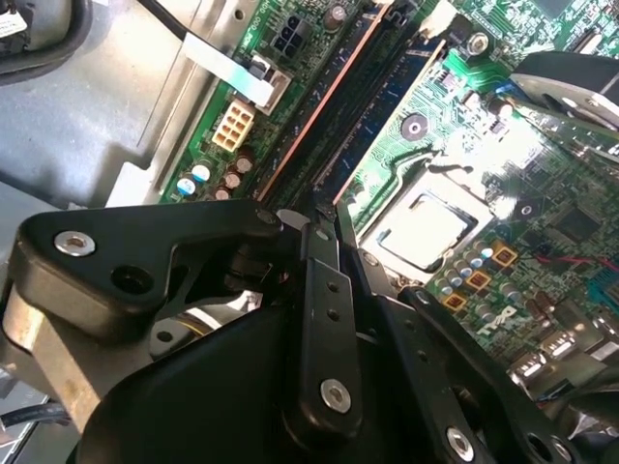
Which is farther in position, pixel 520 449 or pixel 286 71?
pixel 286 71

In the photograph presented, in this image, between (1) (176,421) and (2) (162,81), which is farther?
(2) (162,81)

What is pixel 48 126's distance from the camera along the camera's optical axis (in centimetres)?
17.9

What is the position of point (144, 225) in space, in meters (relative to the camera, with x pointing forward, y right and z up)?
(0.085, -0.037, 0.001)

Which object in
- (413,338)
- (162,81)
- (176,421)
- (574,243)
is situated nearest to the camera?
(176,421)

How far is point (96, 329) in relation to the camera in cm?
6.7

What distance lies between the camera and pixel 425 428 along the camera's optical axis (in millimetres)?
64

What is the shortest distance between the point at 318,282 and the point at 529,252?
161mm

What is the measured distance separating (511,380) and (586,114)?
0.268 ft

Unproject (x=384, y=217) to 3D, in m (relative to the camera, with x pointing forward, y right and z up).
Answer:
(0.187, 0.037, 0.006)

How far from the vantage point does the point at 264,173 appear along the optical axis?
0.162m

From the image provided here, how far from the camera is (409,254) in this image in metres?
0.197

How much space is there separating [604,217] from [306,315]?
19.2 centimetres

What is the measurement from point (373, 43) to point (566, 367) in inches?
8.16

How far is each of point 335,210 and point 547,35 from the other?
110 mm

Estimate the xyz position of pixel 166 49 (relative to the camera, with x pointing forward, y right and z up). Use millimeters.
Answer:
(164, -61, 79)

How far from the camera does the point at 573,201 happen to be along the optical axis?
0.189 m

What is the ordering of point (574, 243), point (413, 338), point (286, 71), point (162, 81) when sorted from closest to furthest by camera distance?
point (413, 338) < point (286, 71) < point (162, 81) < point (574, 243)

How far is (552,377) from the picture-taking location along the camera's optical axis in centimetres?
22.8

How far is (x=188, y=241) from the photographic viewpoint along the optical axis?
3.48 inches

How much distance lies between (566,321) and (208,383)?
23.5 cm

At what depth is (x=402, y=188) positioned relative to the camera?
0.593 feet
